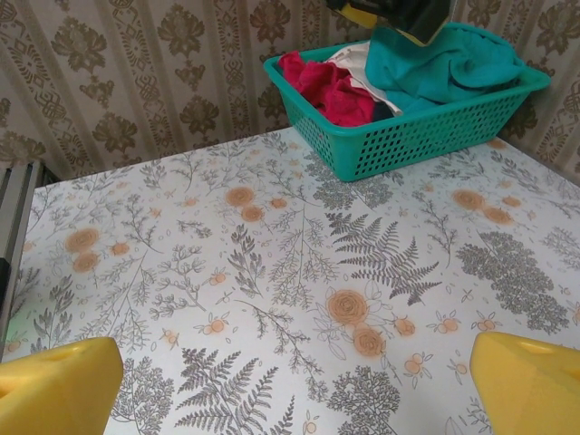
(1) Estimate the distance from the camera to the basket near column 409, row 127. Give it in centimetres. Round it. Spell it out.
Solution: forty-four centimetres
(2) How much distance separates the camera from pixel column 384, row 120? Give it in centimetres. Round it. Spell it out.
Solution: forty-one centimetres
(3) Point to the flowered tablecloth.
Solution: column 272, row 254
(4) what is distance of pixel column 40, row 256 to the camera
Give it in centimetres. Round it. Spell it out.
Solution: forty-one centimetres
